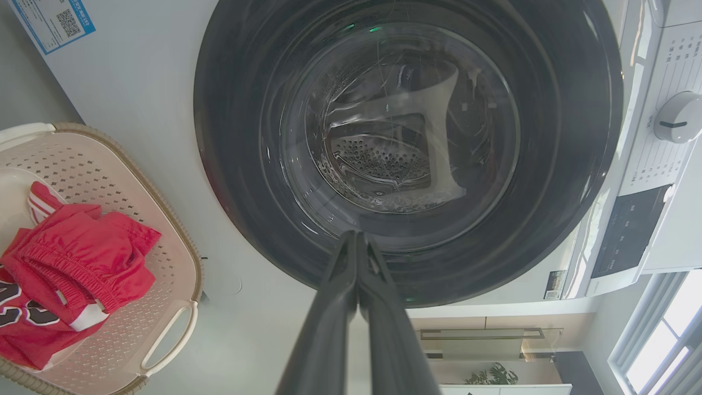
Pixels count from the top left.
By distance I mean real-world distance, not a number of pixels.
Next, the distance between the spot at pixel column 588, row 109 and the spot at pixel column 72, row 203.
59.7 cm

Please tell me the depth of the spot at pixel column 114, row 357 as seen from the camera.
32.2 cm

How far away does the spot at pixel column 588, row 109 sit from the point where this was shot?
24.5 cm

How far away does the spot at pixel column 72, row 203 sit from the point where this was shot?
33.6 cm

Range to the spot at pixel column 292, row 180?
36.8 cm

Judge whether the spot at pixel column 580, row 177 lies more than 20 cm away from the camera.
yes

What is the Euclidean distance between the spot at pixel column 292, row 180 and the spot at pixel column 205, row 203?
14.8 cm

